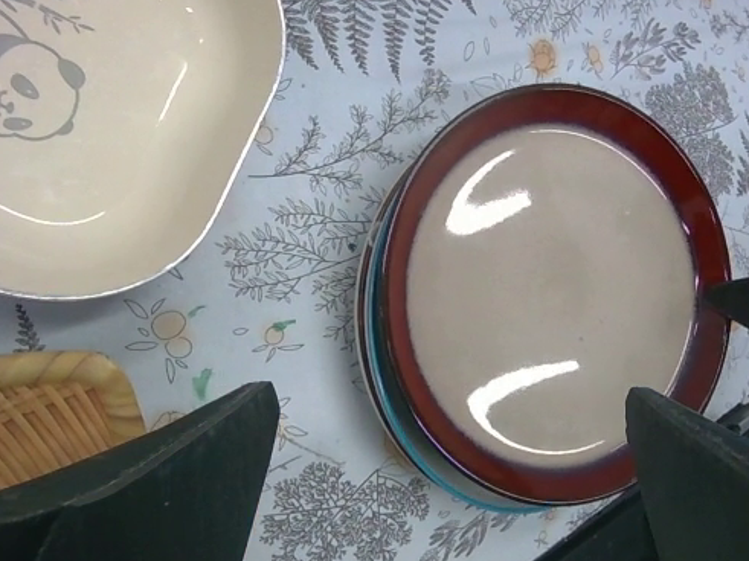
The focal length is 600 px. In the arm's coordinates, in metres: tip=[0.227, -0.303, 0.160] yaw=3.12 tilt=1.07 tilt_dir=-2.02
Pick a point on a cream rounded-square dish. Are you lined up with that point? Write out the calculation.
Cream rounded-square dish: at (128, 69)
Where the gripper would land, going straight down: (258, 380)
Gap right in the picture: about -0.057 m
Gap up in the picture: about 0.113 m
Picture right, in the arm's axes = (cos(yaw), sin(yaw)) = (cos(3.12), sin(3.12)) = (-1.000, 0.022)
Picture up, in the arm's axes = (-sin(yaw), cos(yaw)) = (-0.022, -1.000)
Move = gap right * picture right + gap up * picture up = -0.057 * (-1.000, 0.022) + 0.113 * (-0.022, -1.000) = (0.055, -0.114) m
Target = tip + move = (0.227, -0.303) + (0.055, -0.114) = (0.282, -0.417) m
Length of the move = sqrt(0.055^2 + (-0.114)^2) = 0.127 m
Lined up (within 0.02 m)? 0.127 >= 0.02, so no
